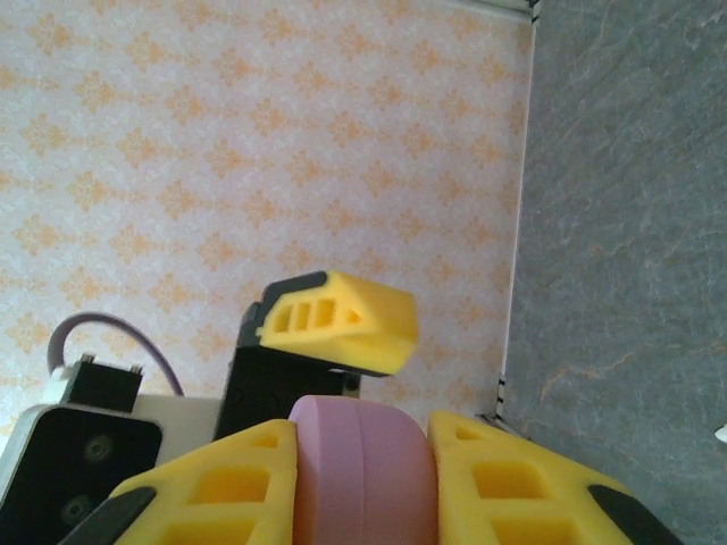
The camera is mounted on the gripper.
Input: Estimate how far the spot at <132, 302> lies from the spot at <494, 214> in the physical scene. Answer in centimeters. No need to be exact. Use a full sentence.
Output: The segment joining the spot at <494, 214> and the spot at <132, 302> has a length of 61 cm.
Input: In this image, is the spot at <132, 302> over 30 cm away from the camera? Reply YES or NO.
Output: YES
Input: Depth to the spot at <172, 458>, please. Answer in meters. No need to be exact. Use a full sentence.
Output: In camera coordinates, the spot at <172, 458> has a depth of 0.17 m.
